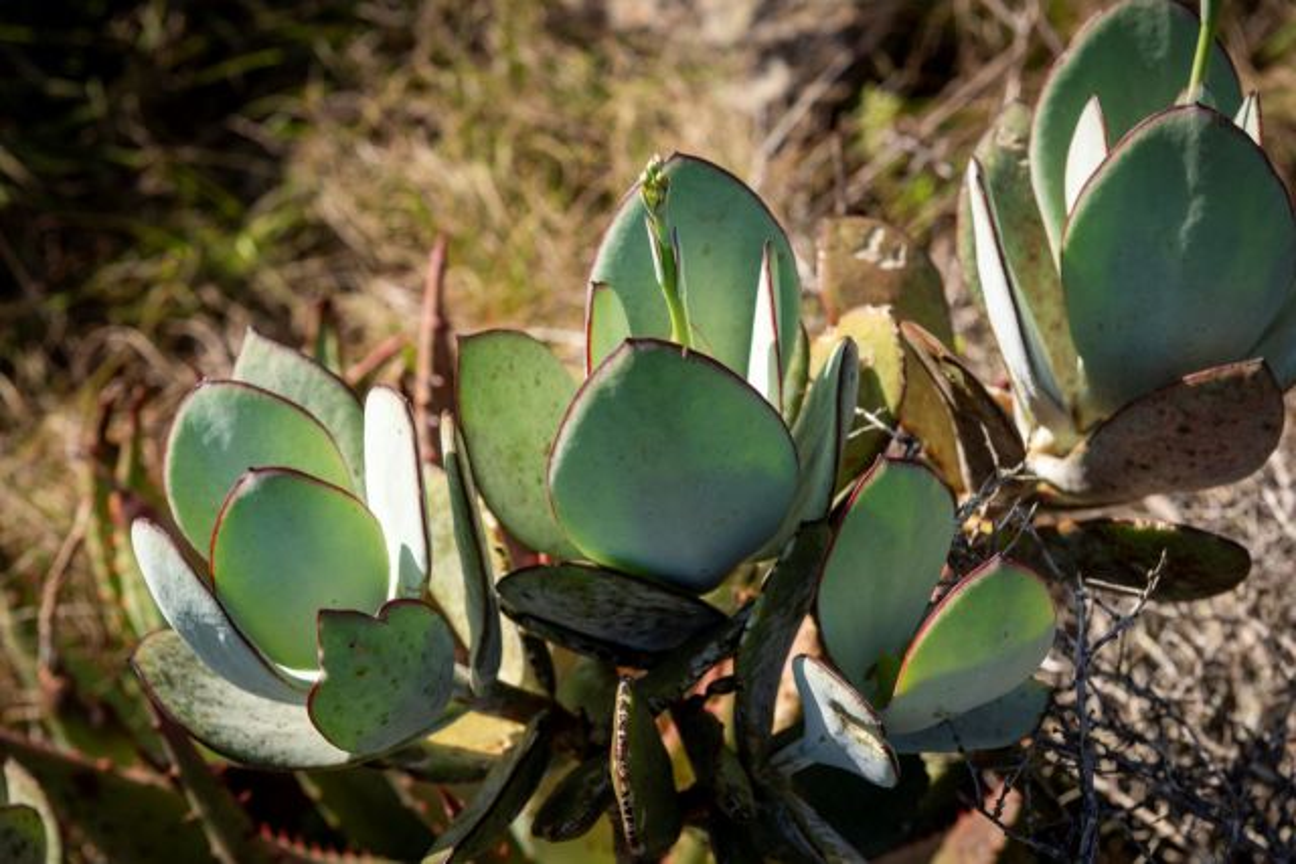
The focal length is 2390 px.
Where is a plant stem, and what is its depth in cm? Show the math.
Position in the image: (665, 249)
Endpoints: (651, 160), (685, 347)
Size in pixels = √((685 − 651)² + (347 − 160)²) = 190 px
True size ≈ 4.3 cm
Depth = focal length × true size / size in pixels = 2390 × 4.3 / 190 = 54.1 cm
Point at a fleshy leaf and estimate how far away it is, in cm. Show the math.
Position in the image: (1021, 243)
Endpoints: (997, 118), (1070, 405)
Size in pixels = √((1070 − 997)² + (405 − 118)²) = 296 px
True size ≈ 7.9 cm
Depth = focal length × true size / size in pixels = 2390 × 7.9 / 296 = 63.8 cm
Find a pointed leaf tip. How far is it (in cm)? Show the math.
Position in the image: (1086, 150)
Endpoints: (1068, 213), (1096, 96)
Size in pixels = √((1096 − 1068)² + (213 − 96)²) = 120 px
True size ≈ 3.1 cm
Depth = focal length × true size / size in pixels = 2390 × 3.1 / 120 = 61.7 cm
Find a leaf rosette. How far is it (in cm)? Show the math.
Position in the image: (665, 403)
Endpoints: (539, 622), (766, 209)
Size in pixels = √((766 − 539)² + (622 − 209)²) = 471 px
True size ≈ 11.1 cm
Depth = focal length × true size / size in pixels = 2390 × 11.1 / 471 = 56.3 cm
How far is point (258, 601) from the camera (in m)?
0.557
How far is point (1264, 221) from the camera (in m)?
0.572
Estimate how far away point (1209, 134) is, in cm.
56.4
